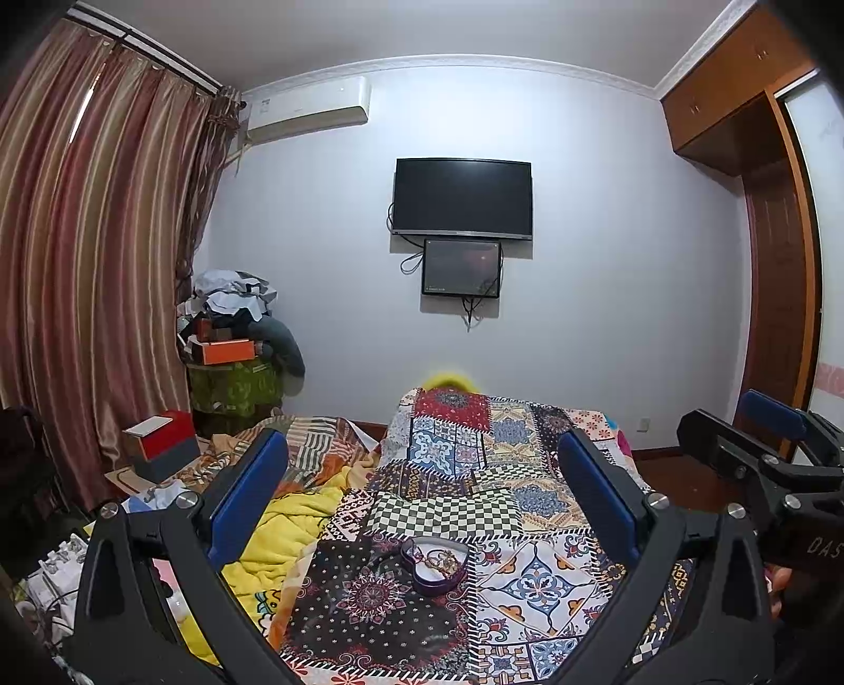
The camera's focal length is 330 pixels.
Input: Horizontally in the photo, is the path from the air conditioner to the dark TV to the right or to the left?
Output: right
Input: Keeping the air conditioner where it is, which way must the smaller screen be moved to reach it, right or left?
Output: left
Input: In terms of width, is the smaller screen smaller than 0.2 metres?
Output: no
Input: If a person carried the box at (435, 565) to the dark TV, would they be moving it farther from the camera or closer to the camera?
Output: farther
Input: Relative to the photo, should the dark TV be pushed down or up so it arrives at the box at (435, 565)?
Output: down
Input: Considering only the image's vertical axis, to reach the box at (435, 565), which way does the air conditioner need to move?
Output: down
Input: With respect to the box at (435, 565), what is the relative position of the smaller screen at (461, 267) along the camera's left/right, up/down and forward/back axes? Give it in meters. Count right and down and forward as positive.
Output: 0.177, -0.680, 1.226
